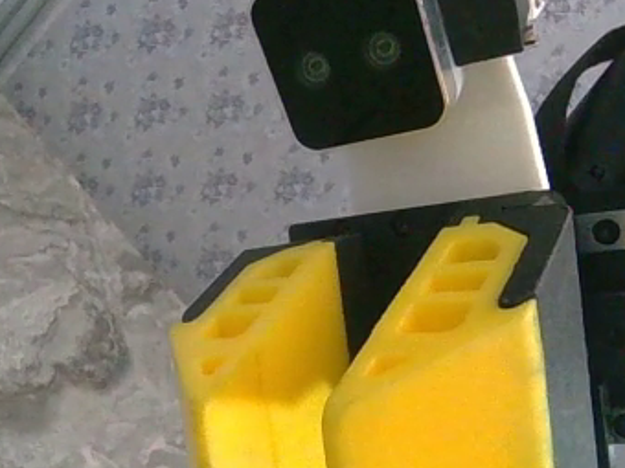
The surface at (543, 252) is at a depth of 5.1 in.
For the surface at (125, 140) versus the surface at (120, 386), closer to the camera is the surface at (120, 386).
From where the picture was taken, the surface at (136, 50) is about 30.1 in away.
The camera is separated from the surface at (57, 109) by 31.1 in.
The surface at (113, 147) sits 30.7 in from the camera.
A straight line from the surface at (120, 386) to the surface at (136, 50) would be 14.4 in long.
